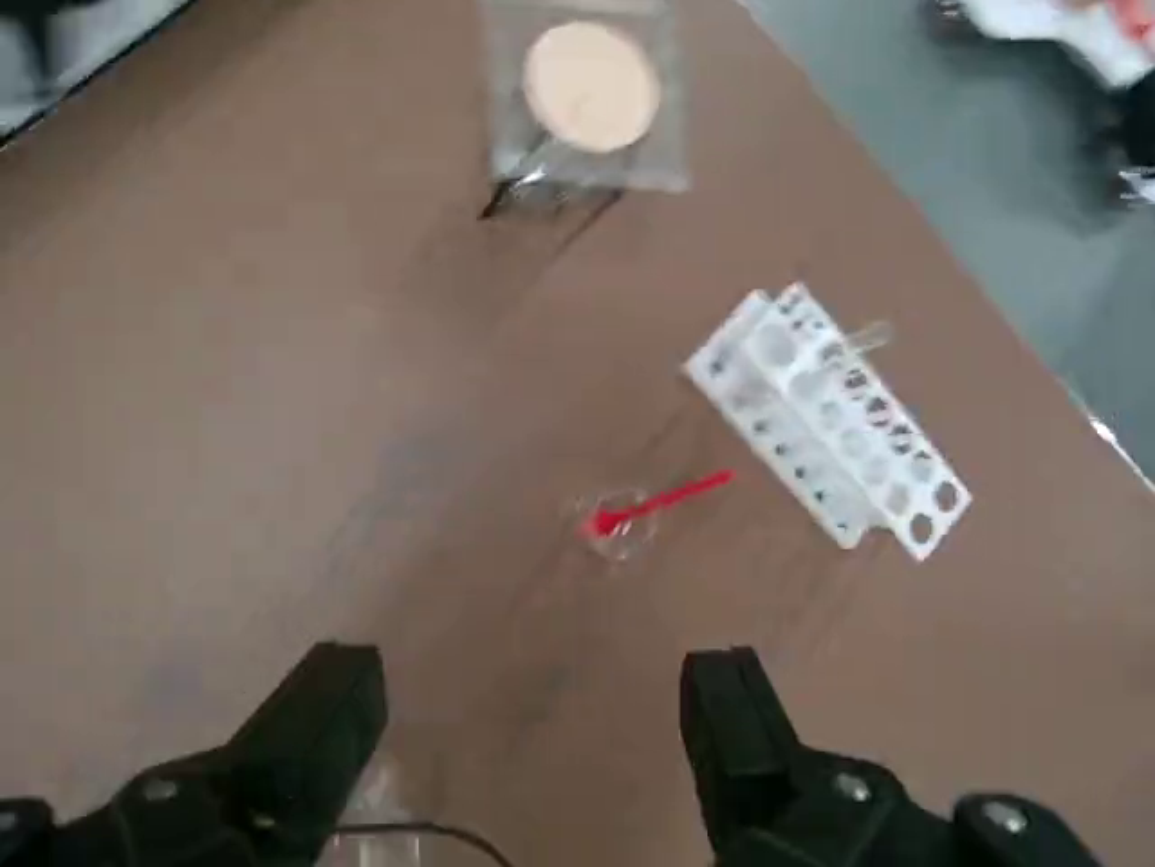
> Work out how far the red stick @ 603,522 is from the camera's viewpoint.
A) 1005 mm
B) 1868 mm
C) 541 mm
C
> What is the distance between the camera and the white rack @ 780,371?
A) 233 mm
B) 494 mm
B
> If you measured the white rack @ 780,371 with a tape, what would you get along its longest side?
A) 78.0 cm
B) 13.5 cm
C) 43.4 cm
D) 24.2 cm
D
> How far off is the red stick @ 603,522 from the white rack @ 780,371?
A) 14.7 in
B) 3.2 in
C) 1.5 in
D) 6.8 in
D
